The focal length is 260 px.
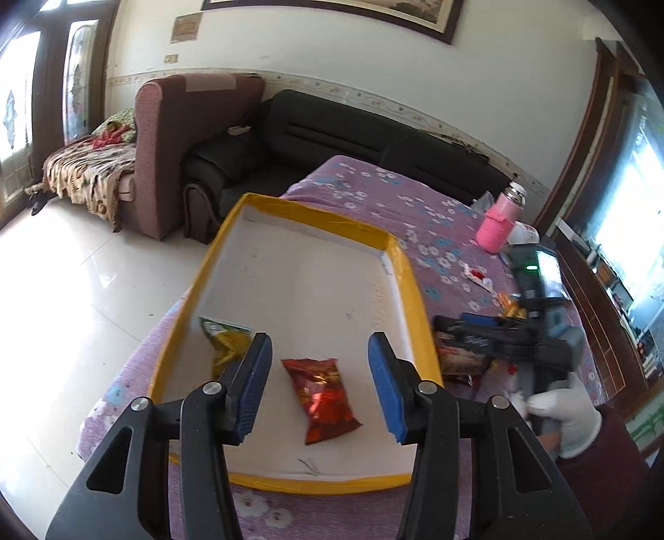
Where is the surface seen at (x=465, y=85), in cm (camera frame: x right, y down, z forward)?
(95.6, -122.4, 113.5)

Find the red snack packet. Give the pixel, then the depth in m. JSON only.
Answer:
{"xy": [322, 395], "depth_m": 0.170}

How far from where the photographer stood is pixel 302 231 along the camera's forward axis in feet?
1.145

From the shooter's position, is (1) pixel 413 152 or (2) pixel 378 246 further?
(1) pixel 413 152

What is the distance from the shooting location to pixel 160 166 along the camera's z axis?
3.180ft

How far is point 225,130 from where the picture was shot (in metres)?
1.290

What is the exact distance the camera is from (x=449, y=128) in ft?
4.471

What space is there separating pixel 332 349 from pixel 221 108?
4.739ft

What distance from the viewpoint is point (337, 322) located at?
0.262m

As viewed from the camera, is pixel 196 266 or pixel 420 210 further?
pixel 196 266

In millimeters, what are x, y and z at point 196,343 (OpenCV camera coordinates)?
(-99, 58, 184)

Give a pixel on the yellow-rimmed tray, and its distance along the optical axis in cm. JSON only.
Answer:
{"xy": [415, 299], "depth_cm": 27.1}

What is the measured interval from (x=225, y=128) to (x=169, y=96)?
53.0 centimetres

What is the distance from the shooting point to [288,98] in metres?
1.341

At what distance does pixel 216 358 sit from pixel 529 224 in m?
2.229

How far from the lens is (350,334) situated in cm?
25.6

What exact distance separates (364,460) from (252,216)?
308mm

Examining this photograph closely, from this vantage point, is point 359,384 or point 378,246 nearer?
point 359,384

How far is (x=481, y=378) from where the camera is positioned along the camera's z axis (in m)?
0.253
